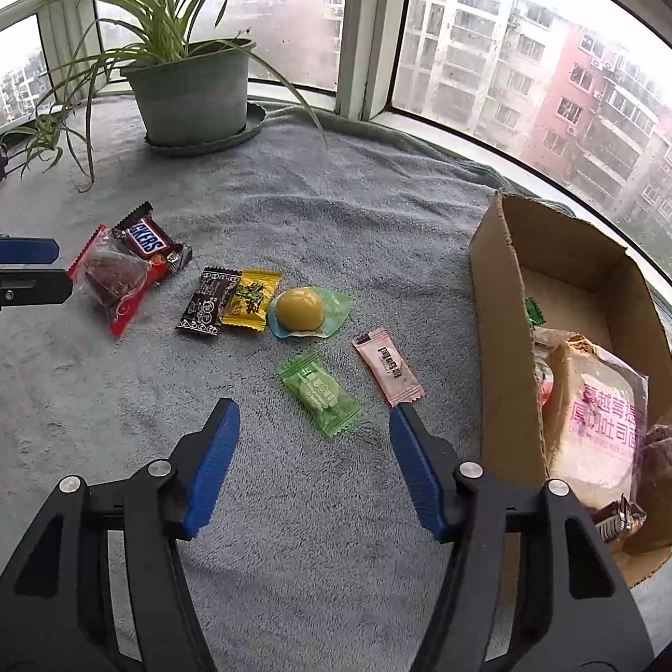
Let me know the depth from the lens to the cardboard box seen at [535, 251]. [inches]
Its depth is about 8.2 in.

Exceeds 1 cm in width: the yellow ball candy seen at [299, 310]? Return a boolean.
True

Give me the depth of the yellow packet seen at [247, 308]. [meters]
It's roughly 0.183 m from the lens.

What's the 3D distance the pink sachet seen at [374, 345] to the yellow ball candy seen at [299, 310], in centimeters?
Estimated: 4.7 cm.

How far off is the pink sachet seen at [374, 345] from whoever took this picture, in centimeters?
I'd estimate 18.0 cm.

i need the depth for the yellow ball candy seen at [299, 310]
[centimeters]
Roughly 17.8 cm from the viewpoint.

